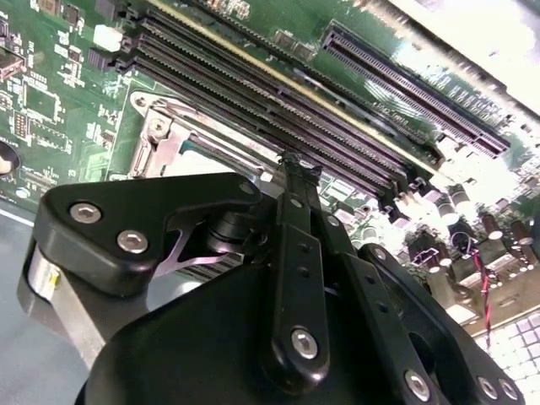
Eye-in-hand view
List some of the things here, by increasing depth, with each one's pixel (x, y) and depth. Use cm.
1. black expansion slot: [345, 45], 11.9 cm
2. black expansion slot: [332, 99], 12.3 cm
3. black RAM slot: [170, 29], 13.0 cm
4. black RAM slot: [186, 63], 13.9 cm
5. black RAM slot: [217, 106], 14.9 cm
6. cylindrical capacitor: [461, 202], 16.1 cm
7. red and black wire: [484, 272], 16.2 cm
8. cylindrical capacitor: [446, 211], 16.7 cm
9. green motherboard: [66, 117], 16.8 cm
10. cylindrical capacitor: [490, 224], 16.8 cm
11. cylindrical capacitor: [520, 231], 16.9 cm
12. cylindrical capacitor: [527, 252], 17.0 cm
13. cylindrical capacitor: [444, 259], 18.0 cm
14. cylindrical capacitor: [369, 234], 18.5 cm
15. cylindrical capacitor: [433, 266], 18.6 cm

